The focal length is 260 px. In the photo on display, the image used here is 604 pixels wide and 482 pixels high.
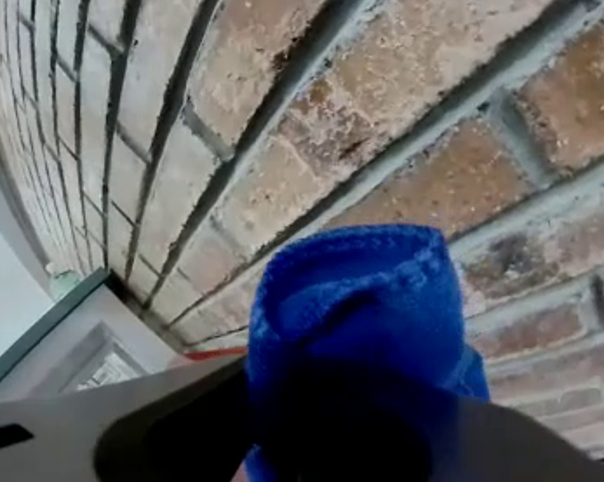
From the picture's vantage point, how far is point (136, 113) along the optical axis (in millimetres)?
165

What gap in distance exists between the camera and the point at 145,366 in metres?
0.430

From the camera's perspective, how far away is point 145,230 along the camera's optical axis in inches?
10.51

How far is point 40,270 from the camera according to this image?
1289mm

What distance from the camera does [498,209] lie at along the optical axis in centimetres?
11.1

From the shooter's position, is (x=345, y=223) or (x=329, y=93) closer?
(x=329, y=93)

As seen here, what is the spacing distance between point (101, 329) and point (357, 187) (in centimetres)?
52.6

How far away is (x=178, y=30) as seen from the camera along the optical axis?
0.370 ft

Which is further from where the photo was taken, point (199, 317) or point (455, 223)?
point (199, 317)

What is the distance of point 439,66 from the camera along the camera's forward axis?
0.087 m

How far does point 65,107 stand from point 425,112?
1.108ft

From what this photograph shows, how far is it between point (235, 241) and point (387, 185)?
0.125 metres

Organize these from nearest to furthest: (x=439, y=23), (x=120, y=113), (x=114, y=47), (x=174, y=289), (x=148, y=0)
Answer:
(x=439, y=23), (x=148, y=0), (x=114, y=47), (x=120, y=113), (x=174, y=289)

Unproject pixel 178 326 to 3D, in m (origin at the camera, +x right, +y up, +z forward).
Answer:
(-0.218, -0.157, 0.432)

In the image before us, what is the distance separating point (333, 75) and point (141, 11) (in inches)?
5.11

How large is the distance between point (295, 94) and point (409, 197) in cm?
7.5

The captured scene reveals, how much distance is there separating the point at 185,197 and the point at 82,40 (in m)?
0.165

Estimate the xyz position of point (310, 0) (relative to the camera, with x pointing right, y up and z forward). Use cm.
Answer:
(0.7, 10.0, 8.7)

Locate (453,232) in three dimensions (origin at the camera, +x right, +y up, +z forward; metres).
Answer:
(0.077, 0.004, 0.127)

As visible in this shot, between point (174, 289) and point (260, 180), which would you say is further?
point (174, 289)

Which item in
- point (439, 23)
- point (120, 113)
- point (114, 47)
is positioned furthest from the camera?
point (120, 113)

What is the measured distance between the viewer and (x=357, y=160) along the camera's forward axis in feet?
0.413

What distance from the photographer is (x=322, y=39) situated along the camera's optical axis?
0.314 feet
